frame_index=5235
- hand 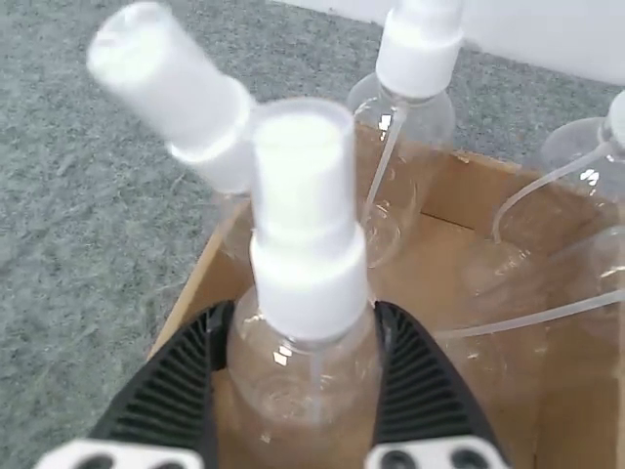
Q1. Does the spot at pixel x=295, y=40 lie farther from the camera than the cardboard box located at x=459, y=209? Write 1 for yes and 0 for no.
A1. 1

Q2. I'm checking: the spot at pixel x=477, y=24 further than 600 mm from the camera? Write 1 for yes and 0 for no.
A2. 0

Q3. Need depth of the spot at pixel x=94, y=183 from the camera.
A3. 240 mm.

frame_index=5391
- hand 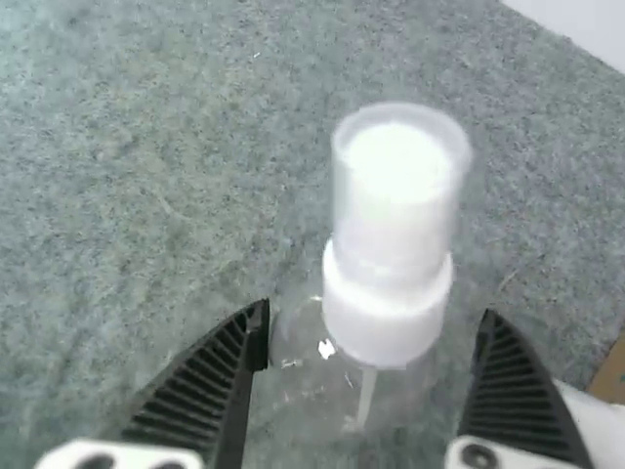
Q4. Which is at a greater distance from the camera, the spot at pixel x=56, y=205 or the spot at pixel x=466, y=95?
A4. The spot at pixel x=466, y=95.

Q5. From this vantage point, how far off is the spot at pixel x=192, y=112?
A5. 266 mm.

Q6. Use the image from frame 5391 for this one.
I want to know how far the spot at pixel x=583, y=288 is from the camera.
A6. 235 mm.

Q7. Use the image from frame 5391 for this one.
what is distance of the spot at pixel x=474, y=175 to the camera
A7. 265 mm.

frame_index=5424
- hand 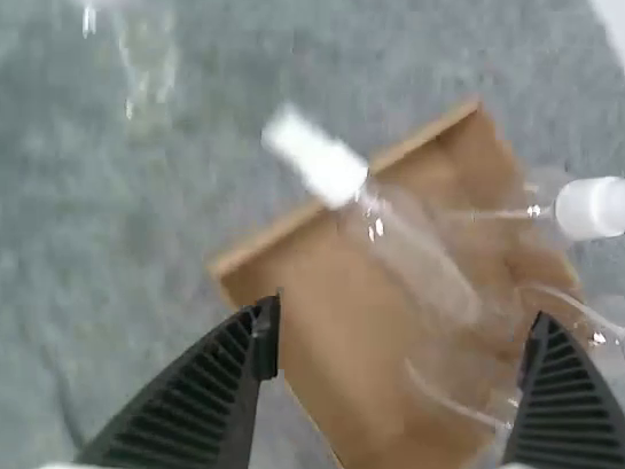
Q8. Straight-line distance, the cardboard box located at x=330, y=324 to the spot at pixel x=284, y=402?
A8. 50 mm.

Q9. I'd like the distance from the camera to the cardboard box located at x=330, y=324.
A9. 297 mm.

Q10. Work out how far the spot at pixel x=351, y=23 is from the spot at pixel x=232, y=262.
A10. 154 mm.

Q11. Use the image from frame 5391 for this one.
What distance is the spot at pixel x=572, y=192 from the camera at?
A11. 261 mm.

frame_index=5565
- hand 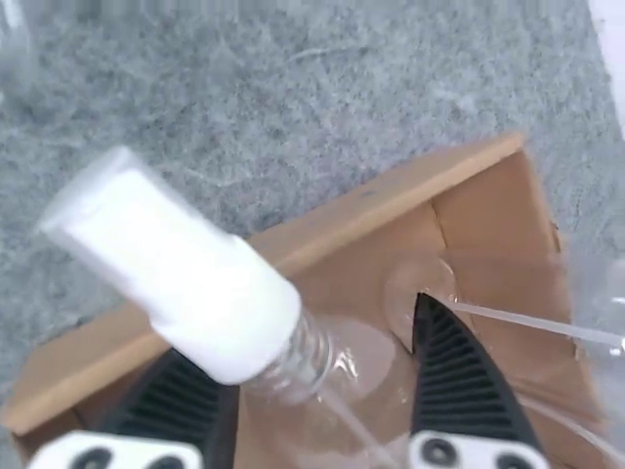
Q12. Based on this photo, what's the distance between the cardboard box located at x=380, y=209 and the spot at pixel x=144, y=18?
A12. 101 mm.

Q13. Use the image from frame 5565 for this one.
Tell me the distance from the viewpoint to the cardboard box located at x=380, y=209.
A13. 126 mm.

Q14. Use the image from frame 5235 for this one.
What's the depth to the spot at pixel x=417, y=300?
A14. 231 mm.

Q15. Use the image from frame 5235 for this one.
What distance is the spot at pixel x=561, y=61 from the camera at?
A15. 310 mm.

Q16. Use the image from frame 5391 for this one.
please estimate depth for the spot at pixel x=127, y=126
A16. 259 mm.

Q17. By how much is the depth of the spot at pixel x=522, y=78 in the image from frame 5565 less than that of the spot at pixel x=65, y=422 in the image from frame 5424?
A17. 36 mm.

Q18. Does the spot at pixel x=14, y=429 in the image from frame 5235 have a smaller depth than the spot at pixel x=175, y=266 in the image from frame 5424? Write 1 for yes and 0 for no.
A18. 1

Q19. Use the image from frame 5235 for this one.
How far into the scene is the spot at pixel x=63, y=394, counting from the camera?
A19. 189 mm.

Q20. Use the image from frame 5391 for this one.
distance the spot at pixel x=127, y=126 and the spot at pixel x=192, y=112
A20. 38 mm.

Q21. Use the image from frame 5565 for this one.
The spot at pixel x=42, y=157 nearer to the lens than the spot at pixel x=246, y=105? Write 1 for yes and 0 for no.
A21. 1

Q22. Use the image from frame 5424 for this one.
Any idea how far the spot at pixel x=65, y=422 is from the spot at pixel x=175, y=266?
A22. 88 mm.

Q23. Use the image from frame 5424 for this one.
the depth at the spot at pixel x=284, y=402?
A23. 280 mm.

